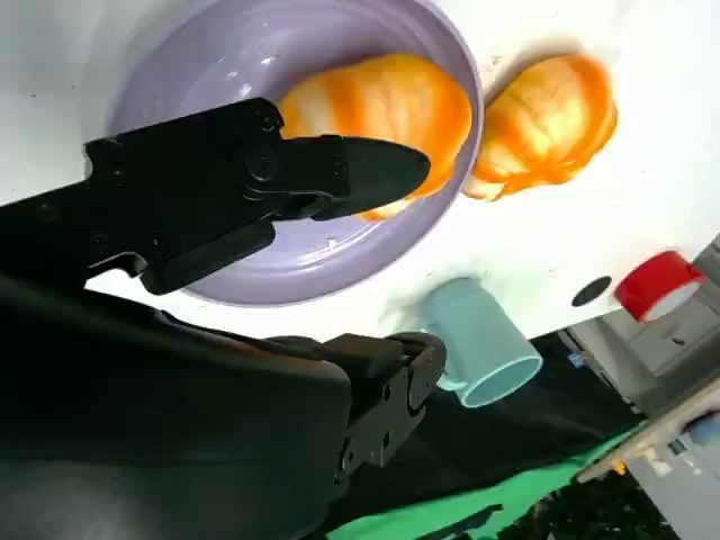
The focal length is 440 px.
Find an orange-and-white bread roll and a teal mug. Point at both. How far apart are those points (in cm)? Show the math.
Orange-and-white bread roll: pixel (389, 107), depth ≈ 20.2 cm
Teal mug: pixel (486, 344), depth ≈ 36.5 cm
Offset across the image ≈ 16.3 cm
Depth offset = 36.5 - 20.2 = 16.3 cm
Distance = sqrt(offset across the image^2 + depth offset^2) = sqrt(16.3^2 + 16.3^2) = 23.1 cm
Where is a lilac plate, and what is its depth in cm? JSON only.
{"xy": [224, 51], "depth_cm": 18.6}
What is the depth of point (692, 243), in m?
0.566
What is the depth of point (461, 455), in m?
0.798
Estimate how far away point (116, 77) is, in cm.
18.1
